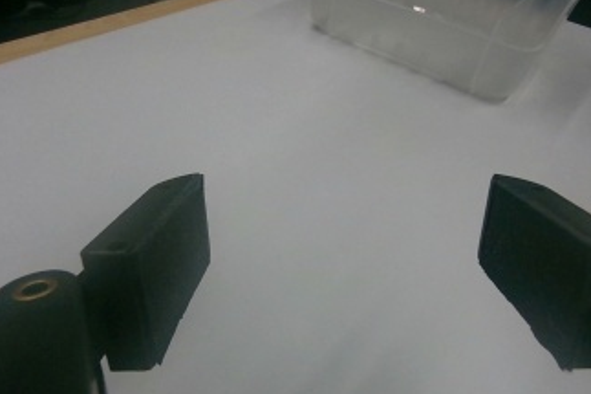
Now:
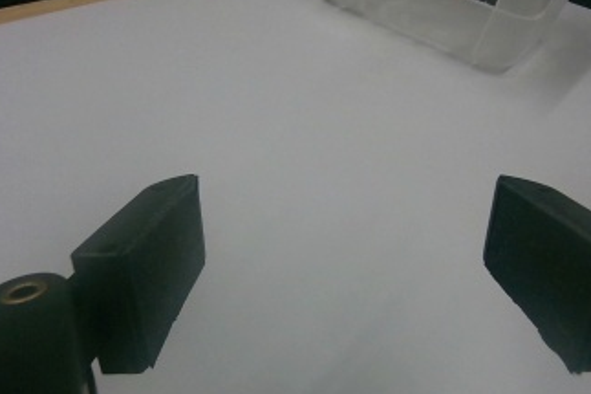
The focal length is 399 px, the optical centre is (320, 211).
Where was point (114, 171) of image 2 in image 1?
hidden
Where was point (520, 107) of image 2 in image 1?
[521, 140]
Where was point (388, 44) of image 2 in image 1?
[382, 75]
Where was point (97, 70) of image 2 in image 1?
[75, 117]
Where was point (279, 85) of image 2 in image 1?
[268, 126]
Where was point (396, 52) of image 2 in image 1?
[390, 83]
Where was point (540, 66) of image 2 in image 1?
[539, 93]
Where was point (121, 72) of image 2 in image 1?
[101, 118]
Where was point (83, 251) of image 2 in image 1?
on the gripper
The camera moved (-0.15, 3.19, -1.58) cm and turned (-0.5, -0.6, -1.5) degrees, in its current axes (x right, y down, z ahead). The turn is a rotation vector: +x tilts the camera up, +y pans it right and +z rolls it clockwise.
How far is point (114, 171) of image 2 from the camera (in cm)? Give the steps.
In image 1: hidden, so can't triangulate
Estimated depth ≈ 22.9 cm
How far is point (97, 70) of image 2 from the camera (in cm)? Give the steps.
In image 1: (75, 117)
Lens distortion: small
Corrected for the turn = (75, 117) rotated by (0.5, 0.6, 1.5) degrees = (83, 108)
Disparity in y = 108 - 70 = 38 px
Pixels from centre = 108 - 211 = -103 px
Depth = (focal length × move down - pixels from centre × move ahead) / disparity = (399 × 3.19 - (-103) × (-1.58)) / 38 = (1272.81 - 162.74) / 38 = 1110.07 / 38 = 29.2 cm
